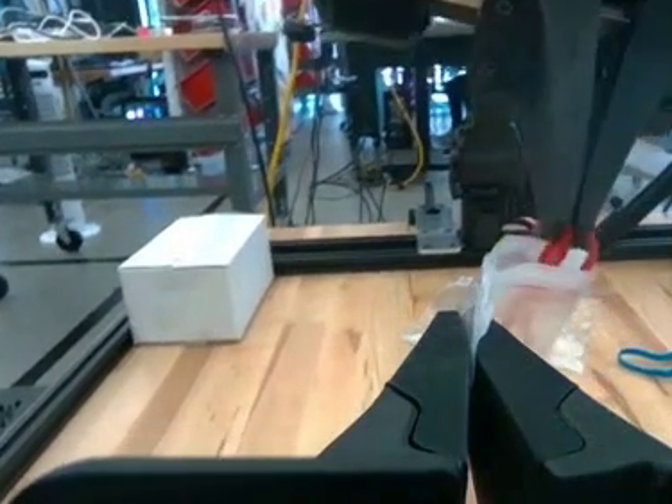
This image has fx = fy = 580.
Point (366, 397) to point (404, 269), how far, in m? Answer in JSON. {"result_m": 0.257}
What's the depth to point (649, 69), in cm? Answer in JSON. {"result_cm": 15.0}
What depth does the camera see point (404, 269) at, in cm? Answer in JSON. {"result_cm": 69.9}
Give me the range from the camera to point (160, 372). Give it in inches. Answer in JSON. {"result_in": 21.2}
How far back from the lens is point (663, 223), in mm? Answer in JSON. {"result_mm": 689}
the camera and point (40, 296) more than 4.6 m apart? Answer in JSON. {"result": false}
